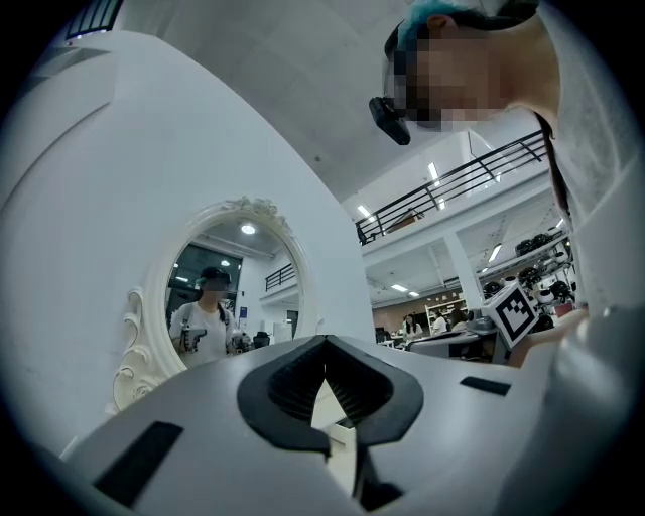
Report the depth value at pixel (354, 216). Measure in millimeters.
About 5327 mm.
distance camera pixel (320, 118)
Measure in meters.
About 3.002 m from the camera.
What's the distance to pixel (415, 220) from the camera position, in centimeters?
It's roughly 300.6 cm from the lens.
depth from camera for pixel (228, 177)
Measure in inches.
Roughly 20.8 in from the viewpoint.
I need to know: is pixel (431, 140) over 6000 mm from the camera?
No
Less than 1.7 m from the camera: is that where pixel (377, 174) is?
No
